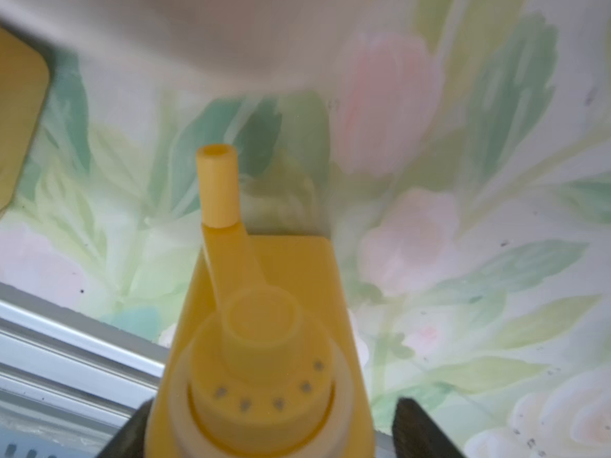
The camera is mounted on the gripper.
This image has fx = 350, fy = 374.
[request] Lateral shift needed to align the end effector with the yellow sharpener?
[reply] 0.3 cm to the left
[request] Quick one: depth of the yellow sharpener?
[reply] 5.8 cm
